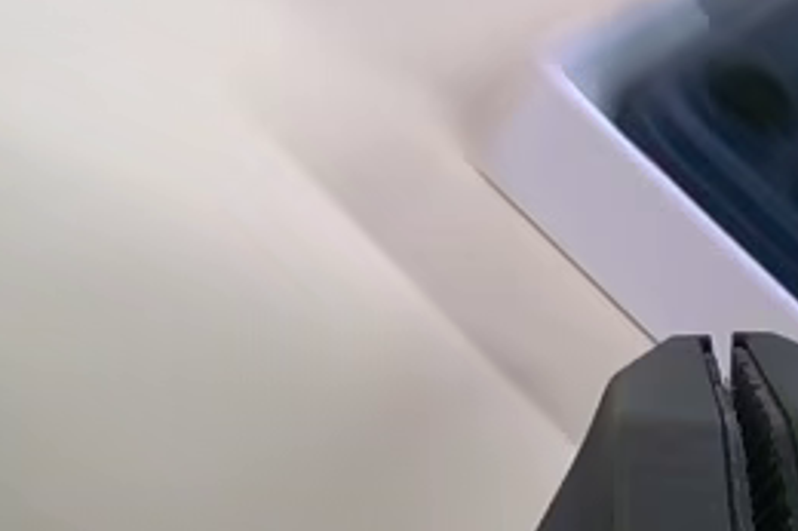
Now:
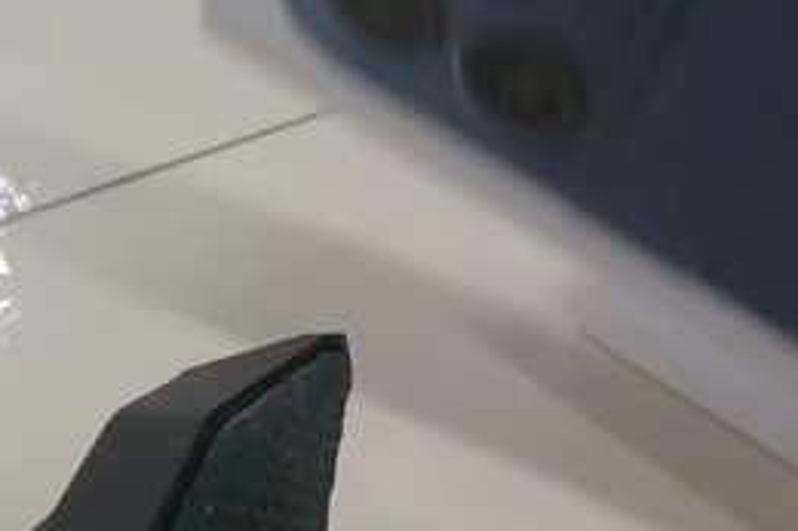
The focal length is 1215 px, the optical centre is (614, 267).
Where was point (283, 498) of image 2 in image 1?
on the gripper
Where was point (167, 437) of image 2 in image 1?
on the gripper
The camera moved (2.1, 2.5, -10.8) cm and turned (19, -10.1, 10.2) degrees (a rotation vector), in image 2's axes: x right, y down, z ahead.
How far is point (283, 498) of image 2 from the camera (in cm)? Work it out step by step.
In image 1: it moves with the camera, so can't triangulate
Estimated depth ≈ 8.7 cm
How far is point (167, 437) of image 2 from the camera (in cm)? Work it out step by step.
In image 1: it moves with the camera, so can't triangulate
Estimated depth ≈ 7.5 cm
